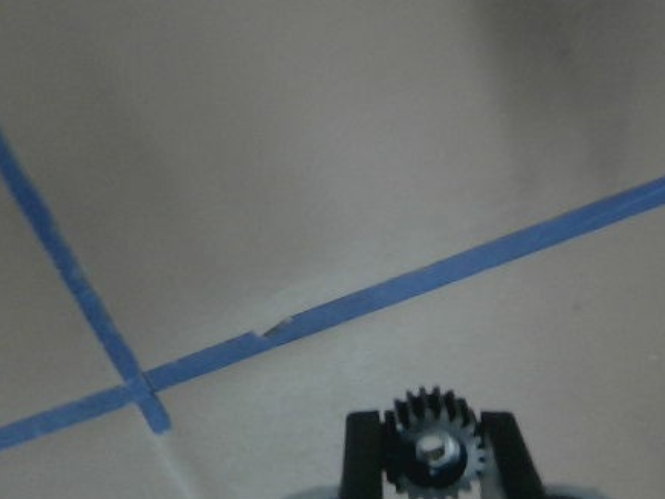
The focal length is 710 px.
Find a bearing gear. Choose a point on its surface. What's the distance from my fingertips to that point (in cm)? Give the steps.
Where the fingertips would meet: at (430, 458), depth: about 16.0 cm
Bearing gear: at (433, 461), depth: about 14.1 cm
Forward = object depth - fingertip depth = 14.1 - 16.0 = -1.9 cm
Right of the fingertips: about -0.1 cm
Down from the fingertips: about -0.6 cm
Distance = sqrt(forward^2 + right^2 + down^2) = sqrt((-1.9)^2 + (-0.1)^2 + (-0.6)^2) = 2.0 cm
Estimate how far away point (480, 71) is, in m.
0.242
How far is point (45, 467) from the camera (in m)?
0.302
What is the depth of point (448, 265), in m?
0.263
